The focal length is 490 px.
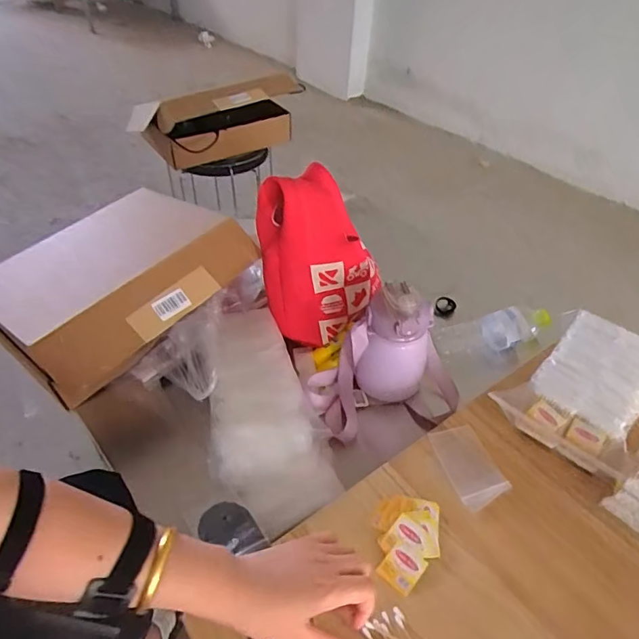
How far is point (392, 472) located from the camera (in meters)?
0.612

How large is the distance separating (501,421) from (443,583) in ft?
0.759

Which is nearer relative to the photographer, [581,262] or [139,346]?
[139,346]

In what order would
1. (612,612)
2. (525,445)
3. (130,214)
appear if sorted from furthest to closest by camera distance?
1. (130,214)
2. (525,445)
3. (612,612)

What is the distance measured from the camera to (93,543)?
36.2 cm

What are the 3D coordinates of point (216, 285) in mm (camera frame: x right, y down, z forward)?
(-154, -51, 733)

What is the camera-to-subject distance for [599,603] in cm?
51.0

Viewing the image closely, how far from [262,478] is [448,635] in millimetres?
270

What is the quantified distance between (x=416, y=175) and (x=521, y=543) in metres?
1.691

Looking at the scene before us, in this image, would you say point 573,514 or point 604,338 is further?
point 604,338

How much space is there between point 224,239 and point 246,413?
27.0cm

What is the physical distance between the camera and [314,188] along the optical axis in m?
0.733

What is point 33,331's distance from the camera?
0.625 m

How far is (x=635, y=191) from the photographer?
6.755 ft

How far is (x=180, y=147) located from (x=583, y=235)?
5.213 ft

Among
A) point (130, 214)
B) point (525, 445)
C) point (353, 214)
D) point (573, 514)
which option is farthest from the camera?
point (353, 214)

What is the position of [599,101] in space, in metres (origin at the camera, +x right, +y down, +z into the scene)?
(1.085, -0.846, 1.894)

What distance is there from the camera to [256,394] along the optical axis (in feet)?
2.255

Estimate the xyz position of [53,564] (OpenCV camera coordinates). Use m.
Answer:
(-0.190, 0.175, 0.349)

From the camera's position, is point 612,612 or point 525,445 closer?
point 612,612

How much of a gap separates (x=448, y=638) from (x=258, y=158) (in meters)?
1.177

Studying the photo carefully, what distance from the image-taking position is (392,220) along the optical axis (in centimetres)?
115.3

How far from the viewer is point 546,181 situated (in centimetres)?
194.7
